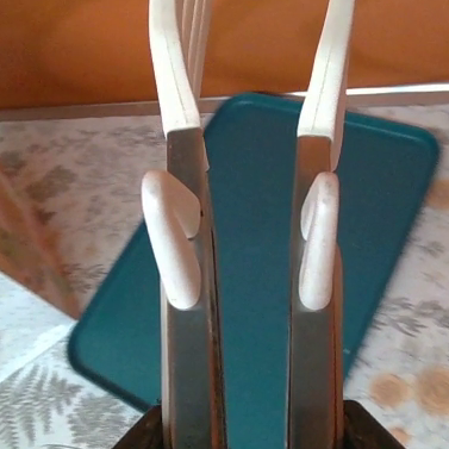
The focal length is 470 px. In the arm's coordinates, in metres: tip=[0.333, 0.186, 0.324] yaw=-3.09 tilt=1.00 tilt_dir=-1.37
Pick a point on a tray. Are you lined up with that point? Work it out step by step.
Tray: at (386, 182)
Going straight down, the gripper lands at: (254, 425)
Error right in the picture ≈ 0.074 m
Error up in the picture ≈ 0.291 m
Picture right, in the arm's axes = (cos(yaw), sin(yaw)) = (cos(-3.09), sin(-3.09)) = (-0.999, -0.052)
Picture up, in the arm's axes = (-sin(yaw), cos(yaw)) = (0.052, -0.999)
Move = error right · picture right + error up · picture up = 0.074 · (-0.999, -0.052) + 0.291 · (0.052, -0.999) = (-0.059, -0.295) m
Target = tip + move = (0.333, 0.186) + (-0.059, -0.295) = (0.274, -0.109) m
Length of the move = √((-0.059)² + (-0.295)²) = 0.301 m
Lined up (within 0.02 m)? 0.301 ≥ 0.02, so no
